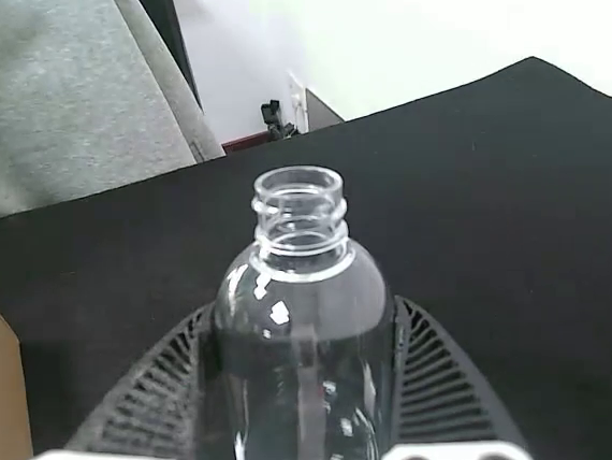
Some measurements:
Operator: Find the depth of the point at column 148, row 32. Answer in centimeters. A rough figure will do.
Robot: ~47 cm
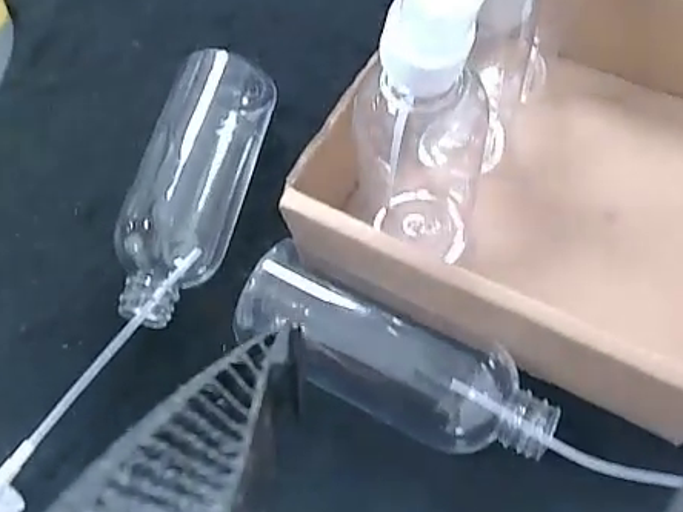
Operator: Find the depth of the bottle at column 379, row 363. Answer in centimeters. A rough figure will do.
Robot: ~25 cm
